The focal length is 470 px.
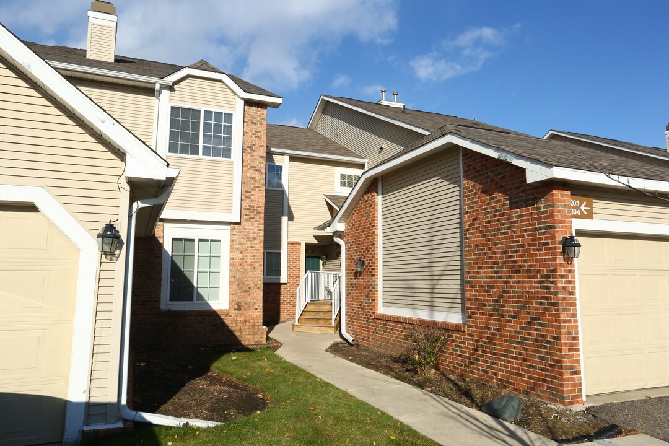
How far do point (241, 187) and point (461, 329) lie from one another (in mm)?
6925

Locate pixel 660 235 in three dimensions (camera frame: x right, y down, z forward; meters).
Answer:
(5.47, 0.21, 7.89)

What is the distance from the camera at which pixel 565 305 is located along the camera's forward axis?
259 inches

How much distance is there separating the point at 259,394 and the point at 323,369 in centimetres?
199

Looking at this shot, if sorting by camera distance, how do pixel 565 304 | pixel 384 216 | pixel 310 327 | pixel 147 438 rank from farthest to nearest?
pixel 310 327 → pixel 384 216 → pixel 565 304 → pixel 147 438

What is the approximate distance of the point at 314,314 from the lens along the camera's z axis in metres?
14.5

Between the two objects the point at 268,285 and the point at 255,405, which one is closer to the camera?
the point at 255,405

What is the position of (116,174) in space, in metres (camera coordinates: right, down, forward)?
(-2.65, -0.58, 5.71)

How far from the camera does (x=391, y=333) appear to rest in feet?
34.5

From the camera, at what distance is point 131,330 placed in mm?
11383

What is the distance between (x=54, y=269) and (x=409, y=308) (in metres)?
6.88

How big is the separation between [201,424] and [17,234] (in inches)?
121

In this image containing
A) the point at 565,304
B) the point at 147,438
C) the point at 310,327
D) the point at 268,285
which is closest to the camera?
the point at 147,438

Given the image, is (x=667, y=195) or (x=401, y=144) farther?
(x=401, y=144)

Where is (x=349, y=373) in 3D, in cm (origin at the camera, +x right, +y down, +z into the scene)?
(28, 286, 895)

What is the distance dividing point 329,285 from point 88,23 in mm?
10916

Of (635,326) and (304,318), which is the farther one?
(304,318)

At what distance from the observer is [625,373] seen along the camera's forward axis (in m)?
7.30

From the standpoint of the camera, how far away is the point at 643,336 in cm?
756

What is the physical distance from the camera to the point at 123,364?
18.2 ft

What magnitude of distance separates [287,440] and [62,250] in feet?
11.0

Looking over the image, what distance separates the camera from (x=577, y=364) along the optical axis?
6492mm

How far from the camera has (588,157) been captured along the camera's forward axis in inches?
318
